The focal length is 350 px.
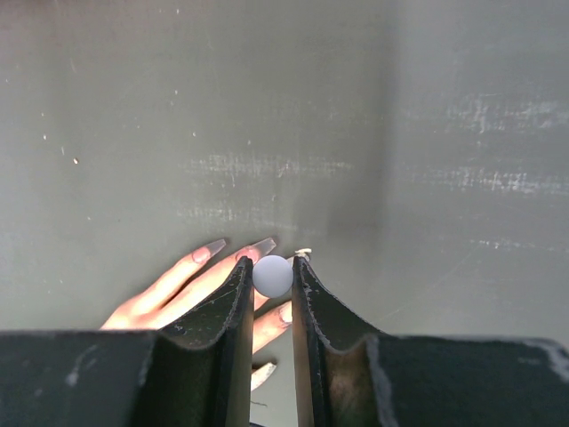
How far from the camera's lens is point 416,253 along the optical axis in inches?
6.56

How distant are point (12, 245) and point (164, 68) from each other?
0.659ft

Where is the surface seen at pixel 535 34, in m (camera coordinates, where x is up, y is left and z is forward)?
(0.068, -0.093, 0.128)

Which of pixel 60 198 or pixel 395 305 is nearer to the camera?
pixel 395 305

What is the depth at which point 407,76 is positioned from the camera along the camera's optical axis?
14.6 centimetres

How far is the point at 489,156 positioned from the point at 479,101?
0.02 metres

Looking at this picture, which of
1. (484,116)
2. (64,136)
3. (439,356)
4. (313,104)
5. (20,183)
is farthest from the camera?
(20,183)

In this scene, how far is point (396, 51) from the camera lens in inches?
5.69

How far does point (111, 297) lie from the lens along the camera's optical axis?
0.25 metres

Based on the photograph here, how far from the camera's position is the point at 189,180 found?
0.647 feet

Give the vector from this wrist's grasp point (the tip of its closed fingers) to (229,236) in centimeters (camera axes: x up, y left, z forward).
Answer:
(0.9, 2.7, 5.0)

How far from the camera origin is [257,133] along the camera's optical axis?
176 millimetres

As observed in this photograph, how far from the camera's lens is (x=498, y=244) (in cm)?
15.3

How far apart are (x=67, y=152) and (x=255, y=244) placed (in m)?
0.14

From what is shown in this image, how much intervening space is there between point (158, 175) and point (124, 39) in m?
0.07

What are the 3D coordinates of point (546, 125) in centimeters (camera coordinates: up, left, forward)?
(3.6, -10.3, 13.5)

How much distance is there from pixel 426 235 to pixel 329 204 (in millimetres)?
48

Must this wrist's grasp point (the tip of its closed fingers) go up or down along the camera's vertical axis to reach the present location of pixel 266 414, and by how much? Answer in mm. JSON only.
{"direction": "down", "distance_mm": 112}

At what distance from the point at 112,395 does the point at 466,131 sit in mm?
155

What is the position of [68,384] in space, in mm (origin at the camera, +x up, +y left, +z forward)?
(-15, 19, 31)

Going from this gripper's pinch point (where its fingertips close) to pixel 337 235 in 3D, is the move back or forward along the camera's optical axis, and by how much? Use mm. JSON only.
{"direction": "forward", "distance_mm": 28}

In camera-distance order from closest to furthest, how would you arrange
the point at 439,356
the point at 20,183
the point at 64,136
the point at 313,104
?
1. the point at 439,356
2. the point at 313,104
3. the point at 64,136
4. the point at 20,183

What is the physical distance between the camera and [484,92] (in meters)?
0.14

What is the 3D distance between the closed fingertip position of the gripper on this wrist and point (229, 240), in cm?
5.8

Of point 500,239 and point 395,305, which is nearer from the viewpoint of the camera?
point 500,239

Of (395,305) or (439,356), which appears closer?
(439,356)

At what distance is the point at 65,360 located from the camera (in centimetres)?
3.2
